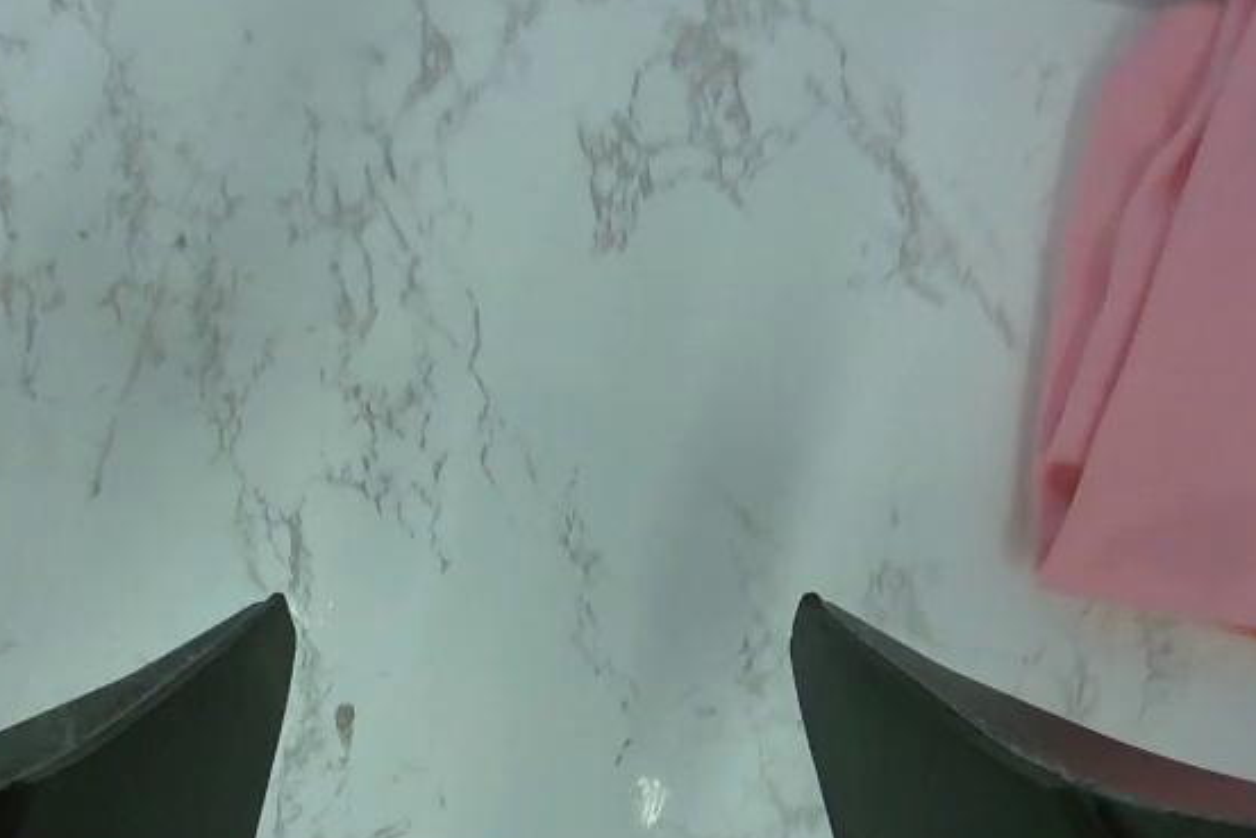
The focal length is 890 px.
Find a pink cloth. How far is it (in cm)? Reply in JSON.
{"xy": [1159, 462], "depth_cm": 26.7}
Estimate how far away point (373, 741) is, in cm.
29.7
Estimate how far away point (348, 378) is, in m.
0.311
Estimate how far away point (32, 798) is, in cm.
7.6
